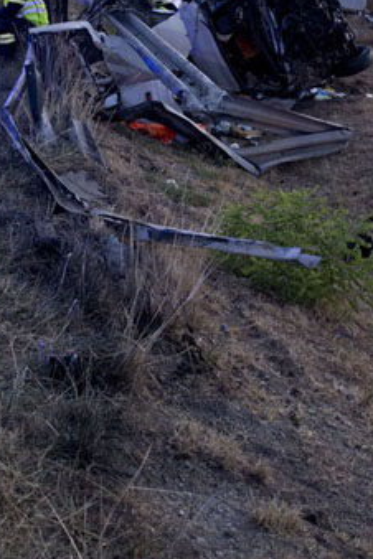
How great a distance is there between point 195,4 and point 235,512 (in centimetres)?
989

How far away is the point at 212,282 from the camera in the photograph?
5692 millimetres

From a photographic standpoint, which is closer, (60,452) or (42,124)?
(60,452)

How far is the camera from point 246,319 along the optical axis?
5416 mm

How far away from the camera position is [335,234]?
19.8 ft

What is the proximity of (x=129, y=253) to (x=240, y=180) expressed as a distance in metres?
4.83

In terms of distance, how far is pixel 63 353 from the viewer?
403cm

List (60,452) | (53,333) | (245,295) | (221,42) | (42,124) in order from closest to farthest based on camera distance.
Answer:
(60,452) → (53,333) → (245,295) → (42,124) → (221,42)

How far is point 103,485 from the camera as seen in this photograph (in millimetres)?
3325

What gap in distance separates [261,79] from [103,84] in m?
3.14

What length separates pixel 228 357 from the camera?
4758 mm

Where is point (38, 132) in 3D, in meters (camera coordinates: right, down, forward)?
(-1.21, -1.20, 7.56)

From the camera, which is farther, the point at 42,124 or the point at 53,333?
the point at 42,124

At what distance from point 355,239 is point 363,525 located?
2.62 metres

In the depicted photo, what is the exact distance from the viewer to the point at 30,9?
36.6 feet

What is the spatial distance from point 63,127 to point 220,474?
4683 millimetres

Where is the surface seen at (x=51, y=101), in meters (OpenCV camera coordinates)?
(-1.18, -1.57, 8.09)

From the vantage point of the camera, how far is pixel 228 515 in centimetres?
348

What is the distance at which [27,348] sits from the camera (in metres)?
4.10

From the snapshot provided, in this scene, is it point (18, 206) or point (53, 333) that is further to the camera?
point (18, 206)

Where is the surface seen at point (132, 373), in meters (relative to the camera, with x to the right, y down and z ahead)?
(-0.23, 0.39, 4.00)

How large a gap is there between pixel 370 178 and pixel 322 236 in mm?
4885

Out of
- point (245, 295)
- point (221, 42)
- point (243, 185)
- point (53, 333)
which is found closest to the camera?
point (53, 333)
